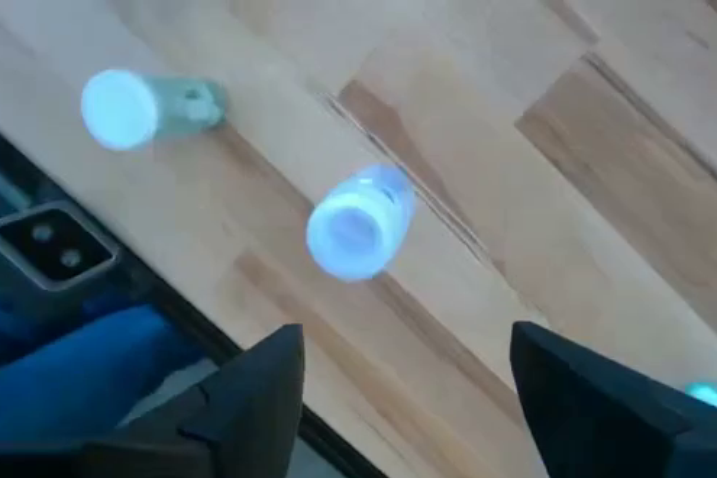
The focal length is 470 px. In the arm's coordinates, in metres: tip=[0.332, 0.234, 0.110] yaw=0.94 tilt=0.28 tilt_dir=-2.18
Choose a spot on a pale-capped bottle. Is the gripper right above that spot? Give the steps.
Pale-capped bottle: pixel (359, 231)
Where the gripper would land: (464, 216)
Error right in the picture ≈ -0.028 m
Error up in the picture ≈ 0.009 m, ignoring height (the point only appears below the landing spot because of the viewpoint)
Picture right, in the arm's axes = (cos(yaw), sin(yaw)) = (cos(0.94), sin(0.94)) = (0.590, 0.808)
Picture up, in the arm's axes = (-sin(yaw), cos(yaw)) = (-0.808, 0.590)
Move = error right × picture right + error up × picture up = -0.028 × (0.590, 0.808) + 0.009 × (-0.808, 0.590) = (-0.024, -0.017) m
Goal = tip + move = (0.332, 0.234) + (-0.024, -0.017) = (0.308, 0.217) m
Length of the move = √((-0.024)² + (-0.017)²) = 0.029 m
Lined up (within 0.02 m)? 0.029 ≥ 0.02, so no
